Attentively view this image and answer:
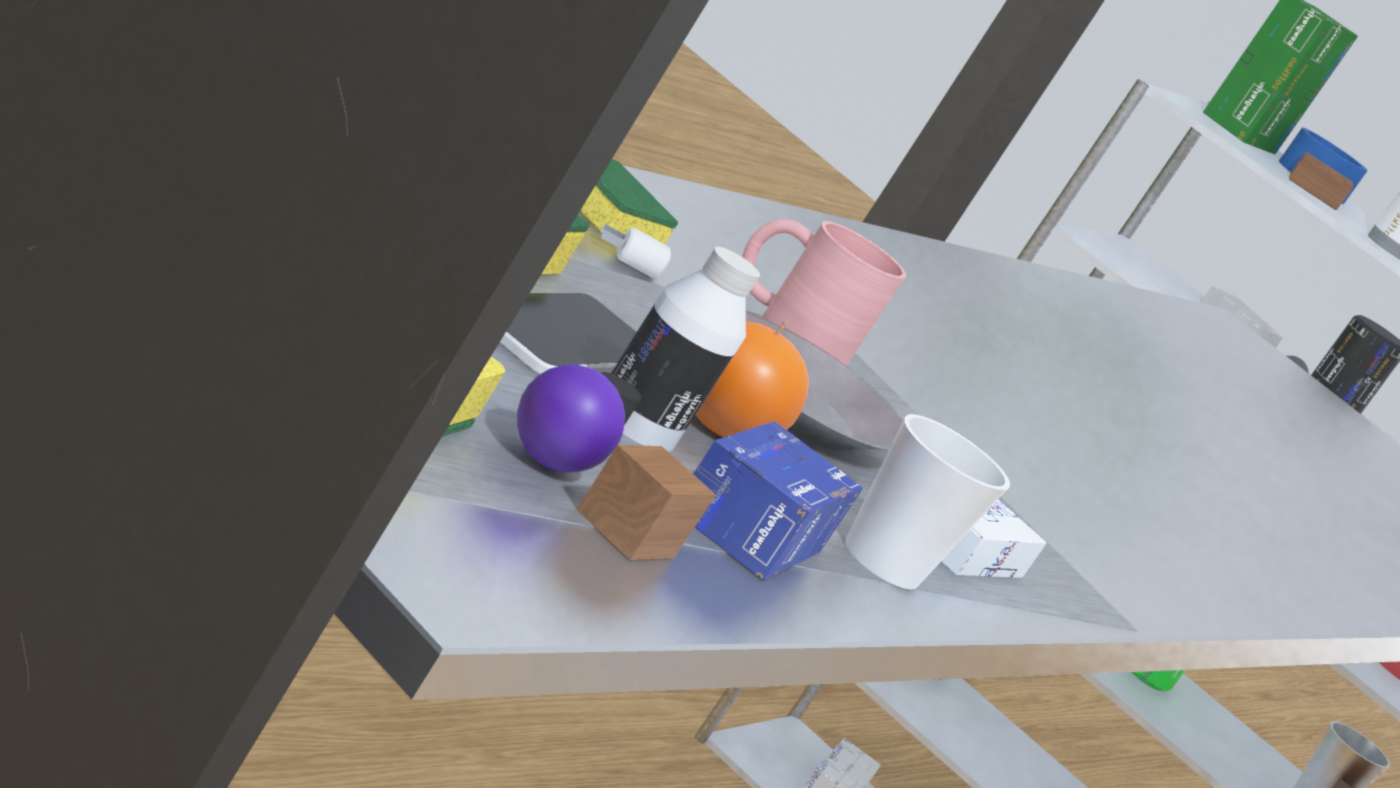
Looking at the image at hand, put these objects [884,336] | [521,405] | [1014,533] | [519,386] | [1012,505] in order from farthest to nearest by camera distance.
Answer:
[884,336], [1012,505], [1014,533], [519,386], [521,405]

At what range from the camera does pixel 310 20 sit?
1.040m

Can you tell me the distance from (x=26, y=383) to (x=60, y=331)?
0.029 metres

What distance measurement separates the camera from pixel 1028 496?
1.845 meters

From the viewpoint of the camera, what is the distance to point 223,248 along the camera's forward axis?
105.9 cm

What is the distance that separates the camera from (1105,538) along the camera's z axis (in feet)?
6.108

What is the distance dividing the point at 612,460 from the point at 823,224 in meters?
0.497

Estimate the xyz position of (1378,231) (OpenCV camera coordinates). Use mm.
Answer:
(773, -185, 2993)

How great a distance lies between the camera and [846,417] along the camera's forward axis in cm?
174.2

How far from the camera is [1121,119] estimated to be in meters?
3.093

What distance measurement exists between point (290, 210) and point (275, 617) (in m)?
0.161

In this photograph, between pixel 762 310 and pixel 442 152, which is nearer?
pixel 442 152

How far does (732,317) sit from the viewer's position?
1477 millimetres

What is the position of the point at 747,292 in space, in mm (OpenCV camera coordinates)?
(27, -57, 1482)

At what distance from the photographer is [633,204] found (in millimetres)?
1818

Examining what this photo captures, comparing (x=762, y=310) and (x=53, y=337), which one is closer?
(x=53, y=337)

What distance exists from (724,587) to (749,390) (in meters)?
0.197

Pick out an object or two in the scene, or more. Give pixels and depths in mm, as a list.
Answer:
- mug (828, 285): 1777 mm
- ball (570, 418): 1349 mm
